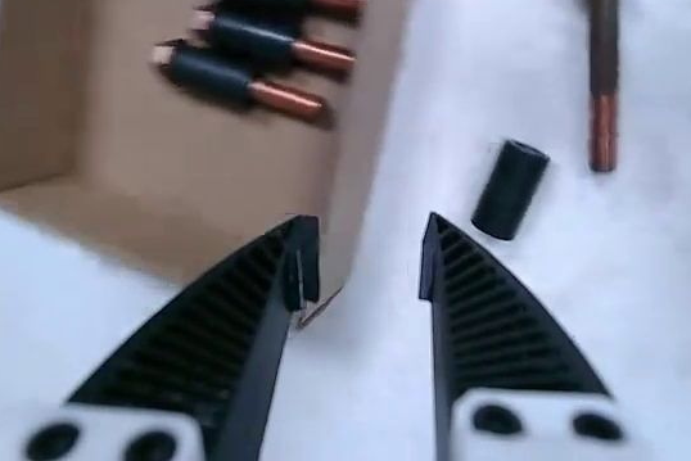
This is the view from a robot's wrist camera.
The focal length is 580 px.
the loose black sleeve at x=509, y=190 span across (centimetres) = 1.7
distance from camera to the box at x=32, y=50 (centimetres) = 24.9
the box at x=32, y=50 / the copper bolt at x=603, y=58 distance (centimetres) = 22.7
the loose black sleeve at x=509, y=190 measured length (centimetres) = 3.7
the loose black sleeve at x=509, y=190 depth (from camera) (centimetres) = 21.0
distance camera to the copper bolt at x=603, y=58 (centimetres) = 19.9
